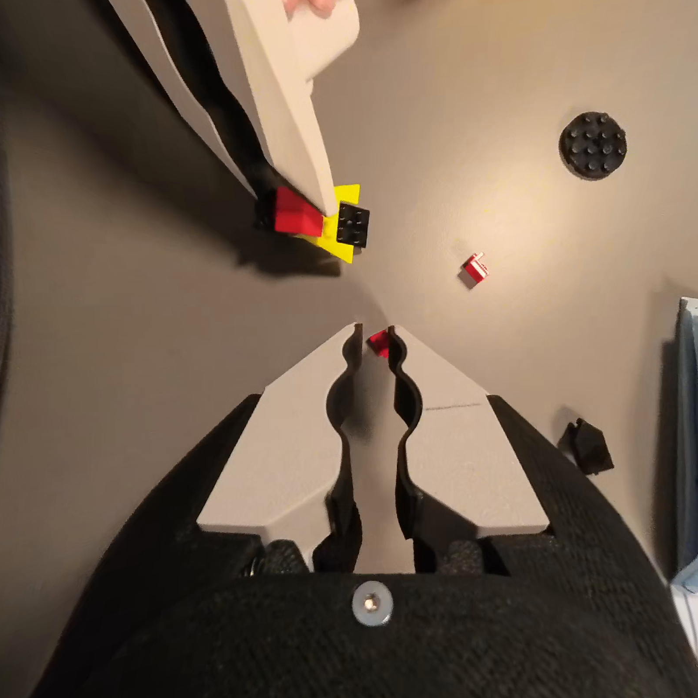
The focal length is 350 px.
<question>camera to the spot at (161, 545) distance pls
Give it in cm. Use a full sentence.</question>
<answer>In this image, the depth of the spot at (161, 545) is roughly 6.3 cm.</answer>
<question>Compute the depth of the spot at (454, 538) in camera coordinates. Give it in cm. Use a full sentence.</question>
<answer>The spot at (454, 538) is at a depth of 6.4 cm.</answer>
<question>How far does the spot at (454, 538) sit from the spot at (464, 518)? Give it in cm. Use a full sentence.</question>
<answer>The distance of the spot at (464, 518) from the spot at (454, 538) is about 0.5 cm.</answer>
